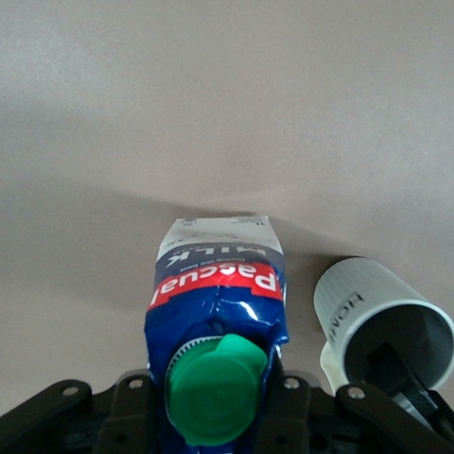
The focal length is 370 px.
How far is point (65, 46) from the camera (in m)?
0.275
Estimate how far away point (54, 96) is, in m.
0.283
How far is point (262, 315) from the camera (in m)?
0.124
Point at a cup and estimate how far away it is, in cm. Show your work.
Pixel: (367, 307)
Edge pixels: (321, 324), (453, 321)
Apparent span = √((453 - 321)² + (324 - 321)²) = 132 px
Physical span ≈ 9.1 cm
Distance = focal length · physical span / apparent span = 370 · 9.1 / 132 = 25.5 cm
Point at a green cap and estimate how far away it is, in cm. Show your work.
Pixel: (213, 392)
Edge pixels: (168, 380), (259, 399)
Apparent span = √((259 - 168)² + (399 - 380)²) = 93 px
Physical span ≈ 2.9 cm
Distance = focal length · physical span / apparent span = 370 · 2.9 / 93 = 11.5 cm
